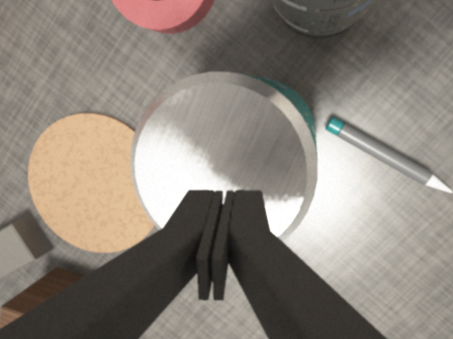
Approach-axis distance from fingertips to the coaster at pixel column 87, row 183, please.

about 14.3 cm

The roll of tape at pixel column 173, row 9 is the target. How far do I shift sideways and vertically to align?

left by 4.0 cm and up by 6.3 cm

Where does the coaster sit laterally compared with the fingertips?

left by 11.1 cm

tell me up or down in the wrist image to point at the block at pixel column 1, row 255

down

